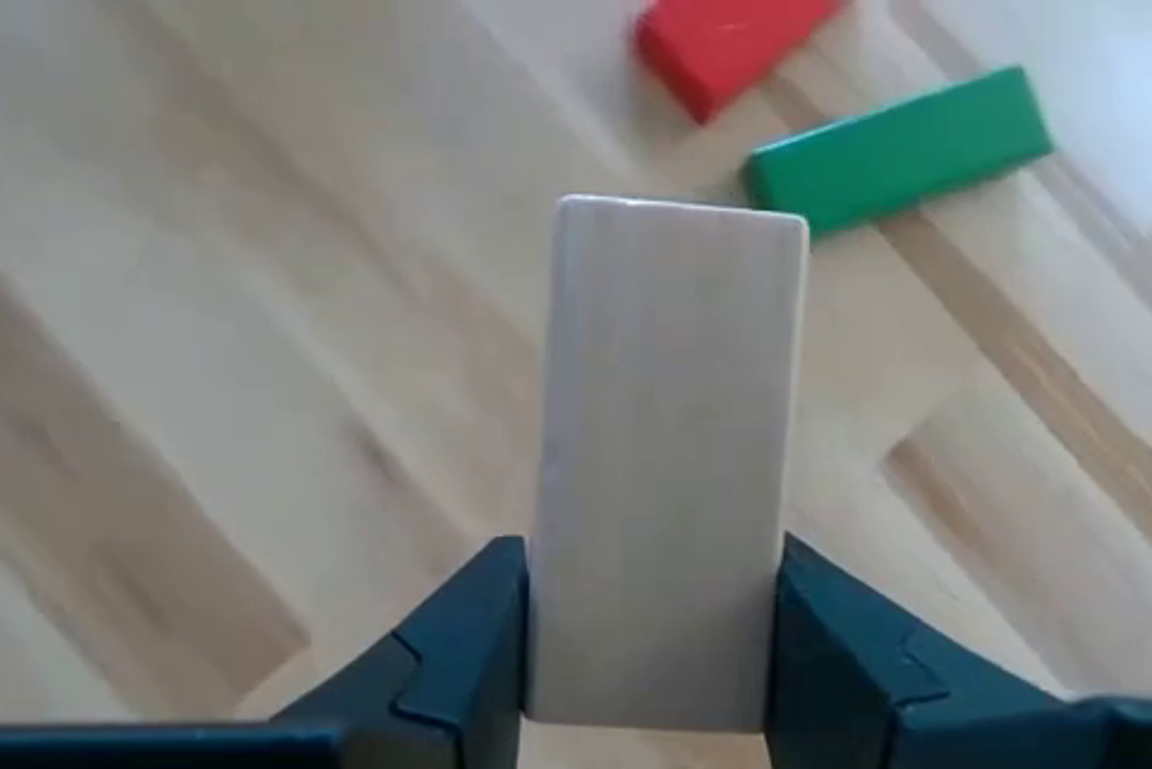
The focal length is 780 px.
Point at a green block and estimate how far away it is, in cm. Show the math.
Pixel: (896, 147)
Opposite edges: (880, 111), (911, 207)
Size in pixels = sqrt((911 - 880)**2 + (207 - 111)**2) = 101 px
Real size ~ 2.6 cm
Depth = focal length * real size / size in pixels = 780 * 2.6 / 101 = 20.1 cm
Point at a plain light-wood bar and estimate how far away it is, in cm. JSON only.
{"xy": [667, 410], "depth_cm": 8.9}
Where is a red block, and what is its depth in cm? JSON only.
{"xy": [729, 44], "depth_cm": 19.4}
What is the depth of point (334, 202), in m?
0.199
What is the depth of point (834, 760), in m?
0.072
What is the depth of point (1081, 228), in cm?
21.2
